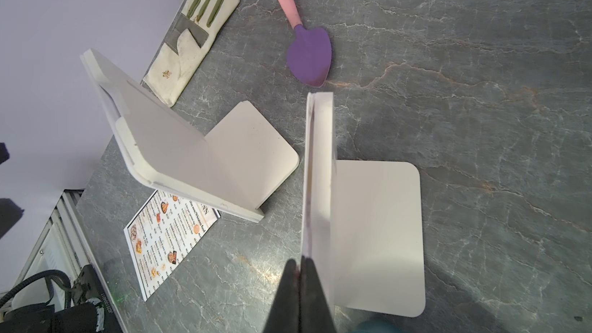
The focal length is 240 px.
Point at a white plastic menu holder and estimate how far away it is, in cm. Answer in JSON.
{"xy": [240, 181], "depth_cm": 36.3}
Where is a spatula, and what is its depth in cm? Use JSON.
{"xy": [310, 49], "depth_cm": 36.4}
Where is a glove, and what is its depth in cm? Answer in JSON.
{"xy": [211, 4], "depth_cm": 47.7}
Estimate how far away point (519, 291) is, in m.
0.223
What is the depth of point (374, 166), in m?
0.295
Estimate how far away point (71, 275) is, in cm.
52.1
